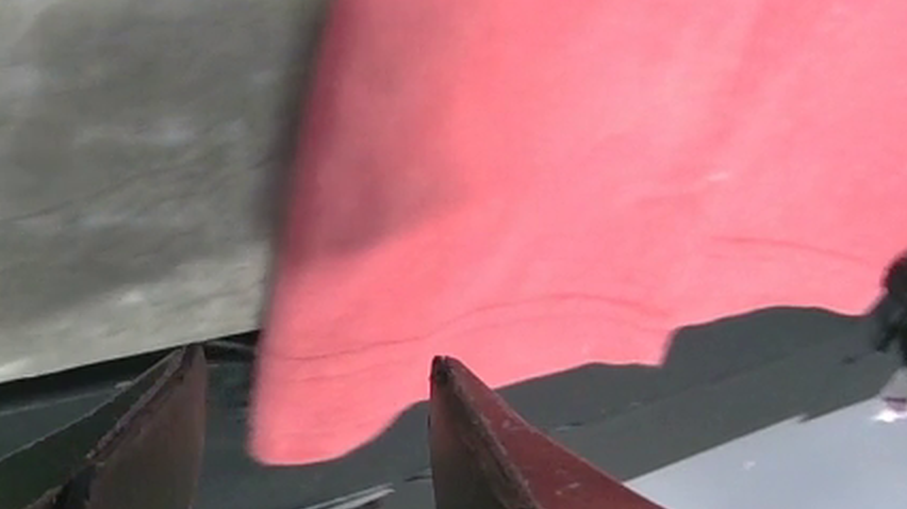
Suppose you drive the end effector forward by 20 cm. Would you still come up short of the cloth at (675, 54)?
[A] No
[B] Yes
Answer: A
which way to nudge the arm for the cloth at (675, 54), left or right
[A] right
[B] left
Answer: A
